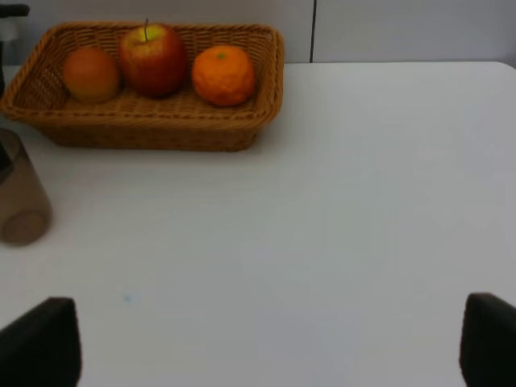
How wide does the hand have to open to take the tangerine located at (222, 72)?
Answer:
7.5 cm.
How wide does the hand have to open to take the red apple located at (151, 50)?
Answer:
8.0 cm.
